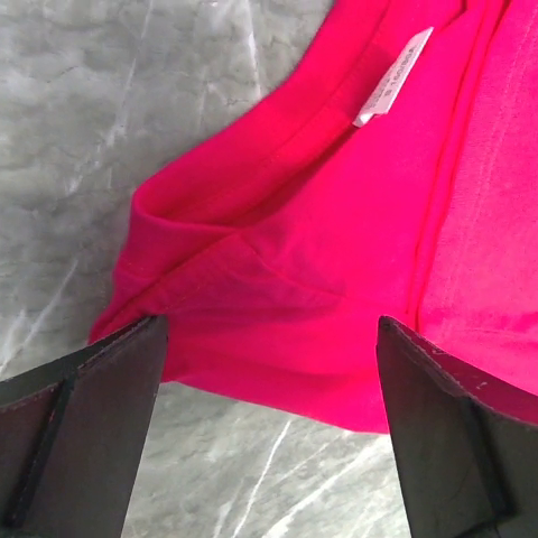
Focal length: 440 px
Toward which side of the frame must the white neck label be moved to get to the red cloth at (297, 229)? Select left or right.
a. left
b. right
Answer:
a
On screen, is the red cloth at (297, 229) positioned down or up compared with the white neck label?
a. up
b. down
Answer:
b
